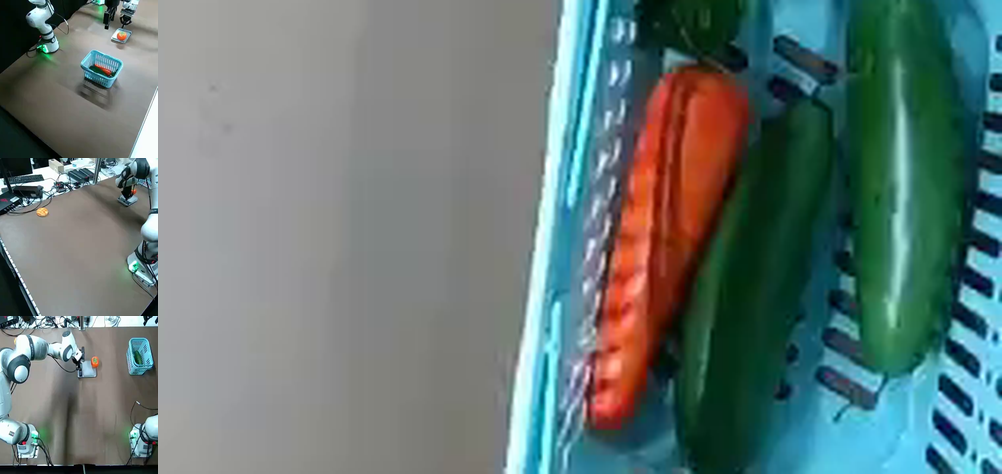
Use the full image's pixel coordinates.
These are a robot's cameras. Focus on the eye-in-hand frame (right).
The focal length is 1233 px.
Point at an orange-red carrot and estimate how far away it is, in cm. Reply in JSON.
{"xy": [657, 230], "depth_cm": 52.0}
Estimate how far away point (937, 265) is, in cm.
52.3
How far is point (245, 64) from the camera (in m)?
0.55
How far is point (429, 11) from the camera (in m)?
0.54
